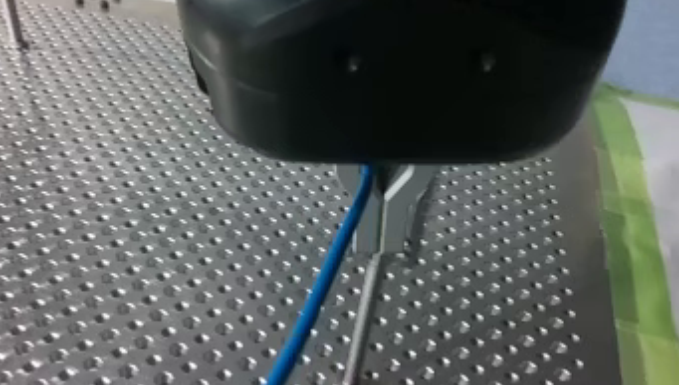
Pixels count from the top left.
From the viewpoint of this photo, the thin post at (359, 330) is 30 cm away.
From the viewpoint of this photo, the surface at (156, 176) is 46 cm away.
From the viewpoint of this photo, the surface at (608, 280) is 42 cm away.
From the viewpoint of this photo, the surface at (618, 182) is 52 cm away.
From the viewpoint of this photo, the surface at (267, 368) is 34 cm away.
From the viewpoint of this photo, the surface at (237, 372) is 33 cm away.
